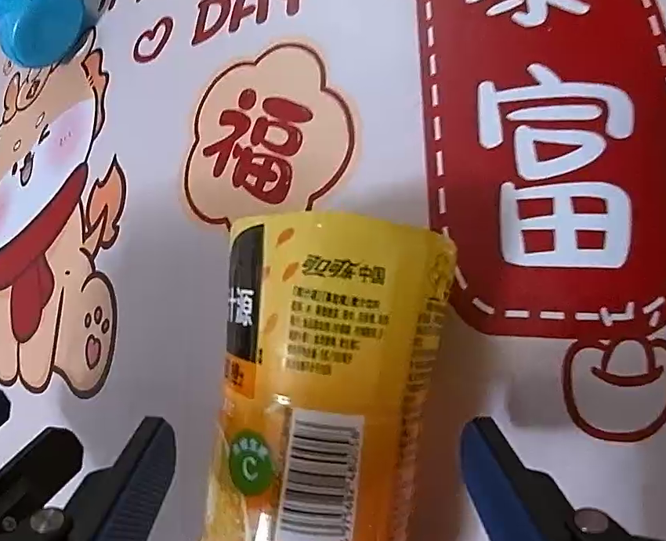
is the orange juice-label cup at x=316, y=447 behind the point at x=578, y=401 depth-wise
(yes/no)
no

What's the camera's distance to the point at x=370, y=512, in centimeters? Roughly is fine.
10 centimeters

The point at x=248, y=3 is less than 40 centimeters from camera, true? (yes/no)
yes

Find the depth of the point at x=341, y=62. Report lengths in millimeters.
179 millimeters

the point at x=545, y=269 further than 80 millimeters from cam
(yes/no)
yes

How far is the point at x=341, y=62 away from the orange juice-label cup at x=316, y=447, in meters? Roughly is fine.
0.15 meters

